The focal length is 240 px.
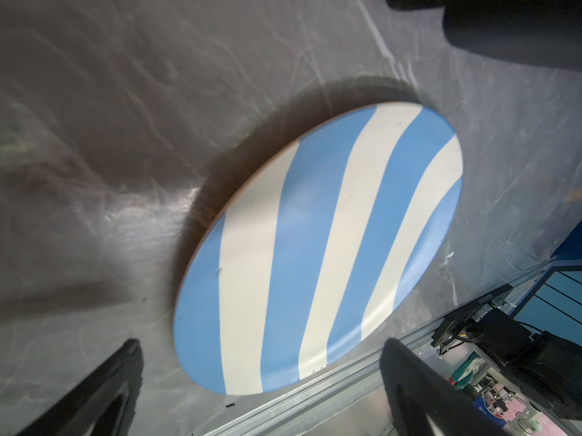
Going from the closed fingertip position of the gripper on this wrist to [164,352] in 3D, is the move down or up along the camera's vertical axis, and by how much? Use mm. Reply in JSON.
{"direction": "down", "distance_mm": 19}

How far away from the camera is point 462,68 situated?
136mm

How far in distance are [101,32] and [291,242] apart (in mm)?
103

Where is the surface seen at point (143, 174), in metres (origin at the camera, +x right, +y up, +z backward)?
(-0.051, 0.014, -0.079)

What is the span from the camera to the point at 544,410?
39.4cm

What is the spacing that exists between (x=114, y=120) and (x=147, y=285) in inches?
2.55

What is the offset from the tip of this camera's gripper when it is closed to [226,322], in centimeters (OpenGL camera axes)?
(-2.5, -0.4, -3.6)

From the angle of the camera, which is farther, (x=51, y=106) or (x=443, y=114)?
(x=443, y=114)

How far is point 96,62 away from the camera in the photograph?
2.33 inches

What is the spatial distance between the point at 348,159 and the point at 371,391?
1.346ft

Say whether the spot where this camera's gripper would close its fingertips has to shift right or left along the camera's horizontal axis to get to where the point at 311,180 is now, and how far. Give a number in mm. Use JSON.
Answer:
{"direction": "right", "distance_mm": 19}

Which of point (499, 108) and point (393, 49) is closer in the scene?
point (393, 49)

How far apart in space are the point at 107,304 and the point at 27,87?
0.255 feet

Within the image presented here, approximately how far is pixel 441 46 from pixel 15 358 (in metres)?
0.22

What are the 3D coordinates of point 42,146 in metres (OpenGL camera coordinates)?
(-0.070, 0.019, -0.061)

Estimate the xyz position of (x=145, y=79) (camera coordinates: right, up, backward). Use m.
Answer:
(-0.043, 0.038, -0.067)

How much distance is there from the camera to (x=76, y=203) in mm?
72

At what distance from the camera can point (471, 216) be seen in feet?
0.81

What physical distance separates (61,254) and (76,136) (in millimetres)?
40

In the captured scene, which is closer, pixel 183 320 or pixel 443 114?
pixel 183 320

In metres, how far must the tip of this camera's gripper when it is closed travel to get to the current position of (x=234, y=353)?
0.07

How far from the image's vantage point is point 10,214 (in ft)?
0.21

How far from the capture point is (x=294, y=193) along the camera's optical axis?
0.11 meters

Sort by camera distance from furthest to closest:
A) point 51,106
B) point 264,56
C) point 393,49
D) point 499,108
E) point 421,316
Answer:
point 421,316, point 499,108, point 393,49, point 264,56, point 51,106

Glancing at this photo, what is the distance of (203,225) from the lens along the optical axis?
0.330 ft

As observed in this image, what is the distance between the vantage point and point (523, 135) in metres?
0.21

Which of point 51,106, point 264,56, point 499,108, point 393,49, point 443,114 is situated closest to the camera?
point 51,106
